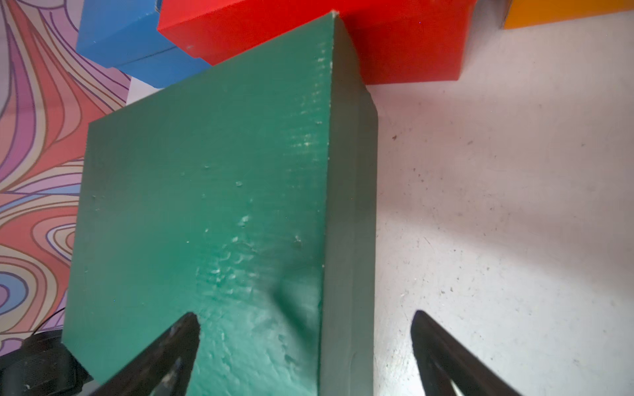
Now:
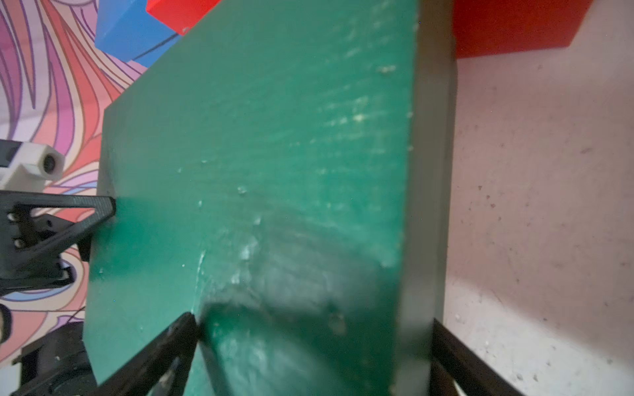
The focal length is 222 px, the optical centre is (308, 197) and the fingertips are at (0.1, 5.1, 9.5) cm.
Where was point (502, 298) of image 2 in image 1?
[430, 241]
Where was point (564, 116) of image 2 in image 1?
[458, 122]
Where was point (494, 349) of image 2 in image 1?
[427, 277]
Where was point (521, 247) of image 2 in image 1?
[439, 206]
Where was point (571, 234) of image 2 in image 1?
[465, 194]
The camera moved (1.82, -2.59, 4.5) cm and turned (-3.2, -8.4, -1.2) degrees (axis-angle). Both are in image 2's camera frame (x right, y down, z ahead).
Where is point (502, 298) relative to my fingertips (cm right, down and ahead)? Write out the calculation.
Same point in image 1: (430, 241)
Lens distortion: small
With the camera's turn undone = (430, 241) rotated by (3.2, 8.4, 1.2) degrees = (474, 235)
Parallax in y = 235 - 298 = -63 px
Pixels from centre = 235 - 197 = 38 px
Depth = (focal length * move down - pixels from centre * move ahead) / parallax = (222 * (-2.59) - 38 * 4.5) / (-63) = (-574.98 - 171) / (-63) = -745.98 / (-63) = 11.8 cm
Right of the camera: about 10.4 cm
Down from the camera: about 5.0 cm
From the fingertips = (right, down, depth) - fingertips = (10.4, 5.0, 11.8) - (0.1, 5.1, 9.5) = (10.3, -0.1, 2.3) cm
Between the fingers? no
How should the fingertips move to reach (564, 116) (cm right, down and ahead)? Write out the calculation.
Same point in image 1: (458, 122)
Lens distortion: small
With the camera's turn undone = (458, 122) rotated by (3.2, 8.4, 1.2) degrees = (517, 101)
Parallax in x = 517 - 564 = -47 px
Pixels from centre = 517 - 308 = 209 px
Depth = (focal length * move right - pixels from centre * move ahead) / parallax = (222 * 1.82 - 209 * 4.5) / (-47) = (404.04 - 940.5) / (-47) = -536.46 / (-47) = 11.4 cm
Right of the camera: about 13.2 cm
Down from the camera: about -3.9 cm
From the fingertips = (right, down, depth) - fingertips = (13.2, -3.9, 11.4) - (0.1, 5.1, 9.5) = (13.1, -9.0, 1.9) cm
Between the fingers? no
